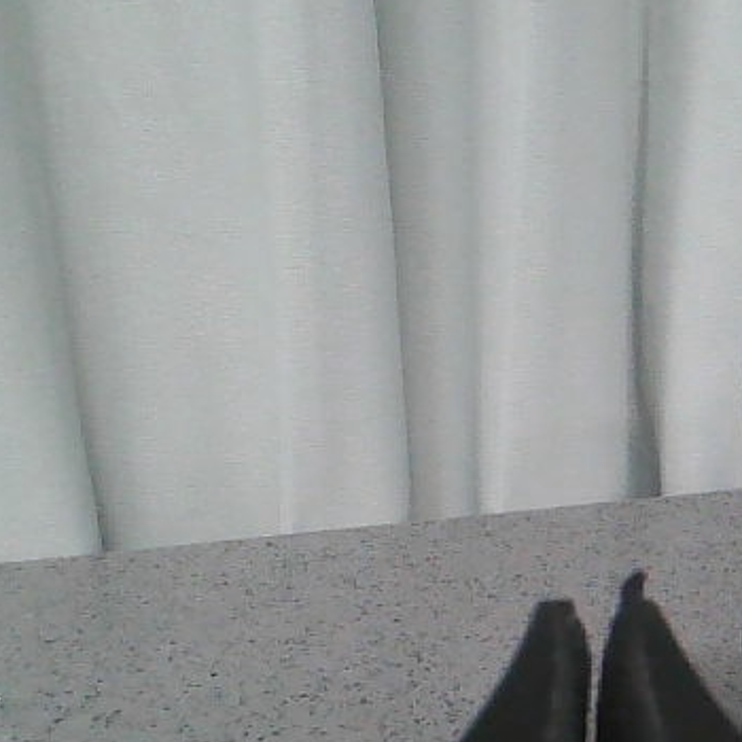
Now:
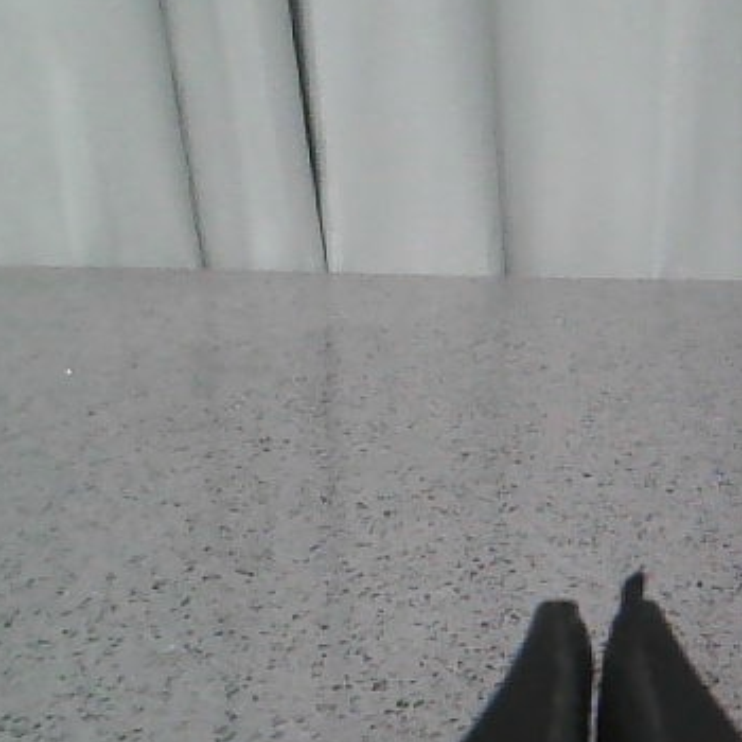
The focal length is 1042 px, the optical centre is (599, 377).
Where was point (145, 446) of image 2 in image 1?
out of view
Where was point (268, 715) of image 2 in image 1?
out of view
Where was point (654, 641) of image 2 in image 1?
on the gripper
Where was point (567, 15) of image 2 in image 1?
[155, 262]
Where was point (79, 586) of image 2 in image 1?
out of view
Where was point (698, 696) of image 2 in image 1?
on the gripper
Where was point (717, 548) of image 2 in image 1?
out of view
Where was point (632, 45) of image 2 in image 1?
[239, 293]
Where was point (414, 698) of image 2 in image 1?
out of view
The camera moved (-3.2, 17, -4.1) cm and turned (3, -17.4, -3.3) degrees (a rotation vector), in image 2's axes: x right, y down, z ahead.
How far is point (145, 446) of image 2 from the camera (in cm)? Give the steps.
Same point in image 1: out of view, so can't triangulate
Depth: about 39.8 cm
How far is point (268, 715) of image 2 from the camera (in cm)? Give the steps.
Same point in image 1: out of view, so can't triangulate
Depth: about 25.4 cm
